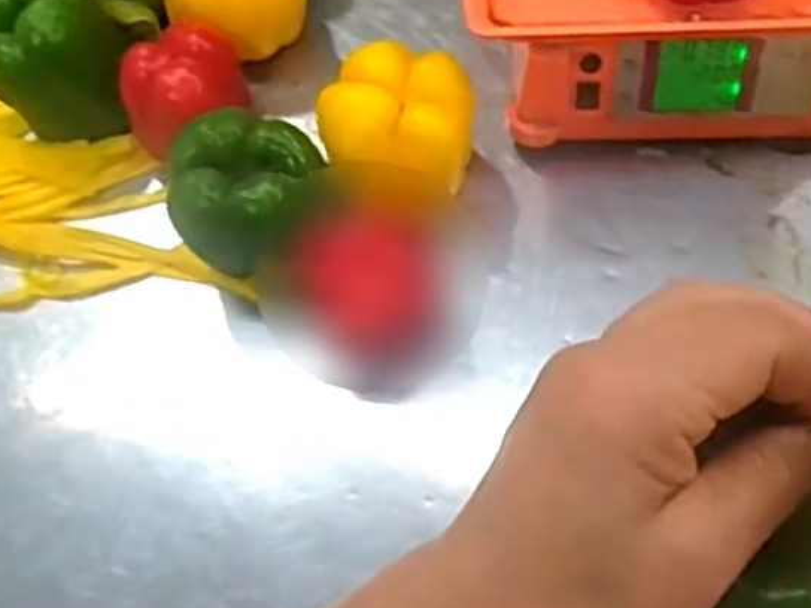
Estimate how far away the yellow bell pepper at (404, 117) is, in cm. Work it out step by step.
Opposite edges: (315, 114), (474, 114)
True size ≈ 10.0 cm
Apparent size = 474 − 315 = 159 px
Focal length ≈ 970 px
Depth = focal length × true size / apparent size = 970 × 10.0 / 159 = 61.0 cm
